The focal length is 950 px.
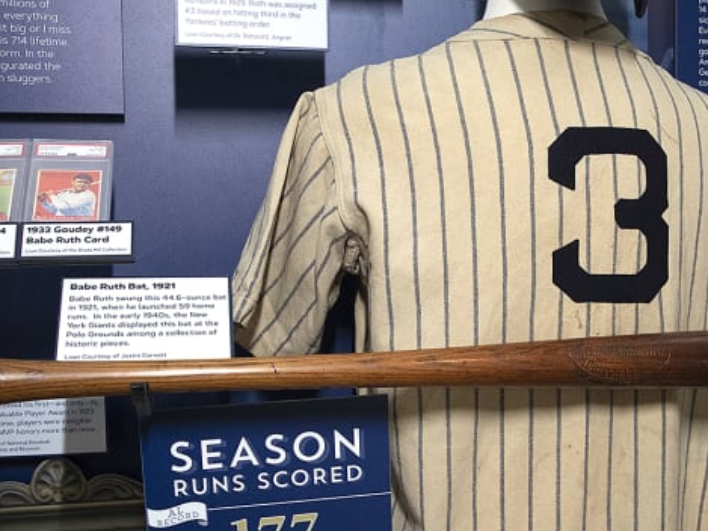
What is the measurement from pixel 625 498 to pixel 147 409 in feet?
1.95

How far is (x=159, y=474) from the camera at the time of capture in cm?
119

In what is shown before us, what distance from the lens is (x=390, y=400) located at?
1.19 m

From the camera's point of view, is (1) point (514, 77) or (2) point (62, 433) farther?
(2) point (62, 433)

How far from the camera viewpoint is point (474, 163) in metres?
1.13

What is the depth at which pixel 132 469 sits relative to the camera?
4.71 ft

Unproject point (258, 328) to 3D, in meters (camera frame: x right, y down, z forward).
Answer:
(-0.12, 0.08, 1.24)

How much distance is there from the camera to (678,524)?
4.01 feet

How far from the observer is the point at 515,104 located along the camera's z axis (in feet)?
3.76

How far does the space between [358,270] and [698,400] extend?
0.50m

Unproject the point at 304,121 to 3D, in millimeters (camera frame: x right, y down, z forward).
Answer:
(-58, -178, 1191)

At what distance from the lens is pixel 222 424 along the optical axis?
3.92ft

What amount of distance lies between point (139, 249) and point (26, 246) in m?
0.24

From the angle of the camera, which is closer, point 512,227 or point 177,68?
point 512,227

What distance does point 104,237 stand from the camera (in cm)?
121

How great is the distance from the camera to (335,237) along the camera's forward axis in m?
1.15

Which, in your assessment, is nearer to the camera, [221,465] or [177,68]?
[221,465]

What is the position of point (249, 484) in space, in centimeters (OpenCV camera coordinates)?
(-13, 27, 120)

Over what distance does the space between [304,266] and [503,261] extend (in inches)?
9.7

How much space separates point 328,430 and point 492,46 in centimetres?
52

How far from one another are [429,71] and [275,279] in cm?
33
